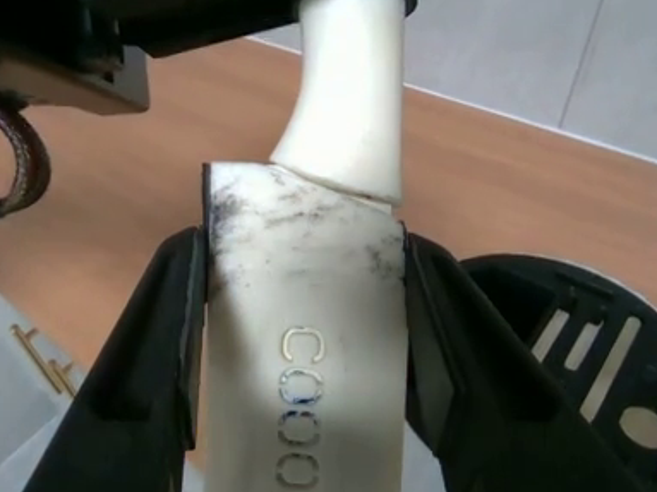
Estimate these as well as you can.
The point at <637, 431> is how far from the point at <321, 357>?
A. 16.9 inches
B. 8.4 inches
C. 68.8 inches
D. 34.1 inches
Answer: B. 8.4 inches
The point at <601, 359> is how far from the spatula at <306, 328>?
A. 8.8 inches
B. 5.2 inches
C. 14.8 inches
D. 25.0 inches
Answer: A. 8.8 inches
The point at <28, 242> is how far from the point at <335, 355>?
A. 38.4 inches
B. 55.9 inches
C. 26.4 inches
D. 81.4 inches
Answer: C. 26.4 inches
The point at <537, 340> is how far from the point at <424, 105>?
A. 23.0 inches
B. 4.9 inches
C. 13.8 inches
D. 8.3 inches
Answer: A. 23.0 inches
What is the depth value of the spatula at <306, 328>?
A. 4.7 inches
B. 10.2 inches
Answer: A. 4.7 inches
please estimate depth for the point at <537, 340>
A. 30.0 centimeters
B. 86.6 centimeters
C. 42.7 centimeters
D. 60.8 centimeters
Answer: A. 30.0 centimeters
